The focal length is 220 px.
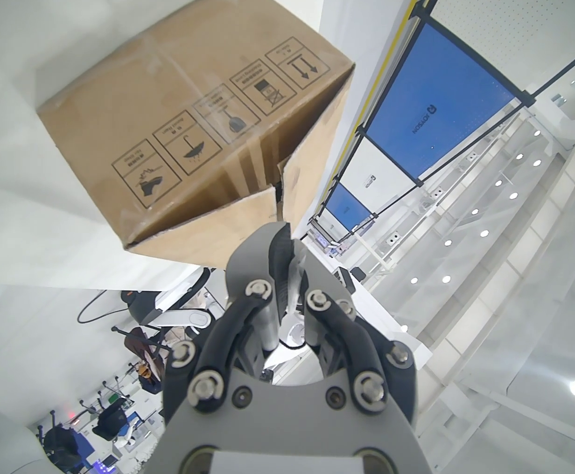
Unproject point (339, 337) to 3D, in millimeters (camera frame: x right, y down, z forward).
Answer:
(18, 35, 75)

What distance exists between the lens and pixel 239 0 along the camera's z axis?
0.668 feet

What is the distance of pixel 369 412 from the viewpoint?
5.4 cm

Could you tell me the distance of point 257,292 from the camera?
0.287 ft

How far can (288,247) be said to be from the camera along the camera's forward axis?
0.400 ft

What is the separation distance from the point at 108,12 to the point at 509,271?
20.360ft

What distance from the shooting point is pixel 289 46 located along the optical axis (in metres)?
0.19

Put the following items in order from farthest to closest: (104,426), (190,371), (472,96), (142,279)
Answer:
(104,426) > (472,96) > (142,279) > (190,371)

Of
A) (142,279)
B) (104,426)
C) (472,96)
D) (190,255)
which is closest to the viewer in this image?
(190,255)

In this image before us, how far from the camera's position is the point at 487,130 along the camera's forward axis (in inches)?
70.48

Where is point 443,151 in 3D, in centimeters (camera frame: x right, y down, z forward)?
(160.9, -89.2, 224.6)

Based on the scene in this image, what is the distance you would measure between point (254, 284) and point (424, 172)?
3091 mm

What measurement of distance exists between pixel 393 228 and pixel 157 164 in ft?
20.78

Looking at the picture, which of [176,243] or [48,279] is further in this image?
[48,279]

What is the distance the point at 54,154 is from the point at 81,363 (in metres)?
3.34

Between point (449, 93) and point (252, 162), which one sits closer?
point (252, 162)

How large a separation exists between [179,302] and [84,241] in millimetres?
1946

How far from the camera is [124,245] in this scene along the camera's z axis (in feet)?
0.51

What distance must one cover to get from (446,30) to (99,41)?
2419 millimetres

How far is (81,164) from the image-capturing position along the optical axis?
0.543 feet

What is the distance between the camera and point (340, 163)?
12.110 ft

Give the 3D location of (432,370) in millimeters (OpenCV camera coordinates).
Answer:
(2822, 2604, 4115)

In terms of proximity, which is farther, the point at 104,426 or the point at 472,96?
the point at 104,426
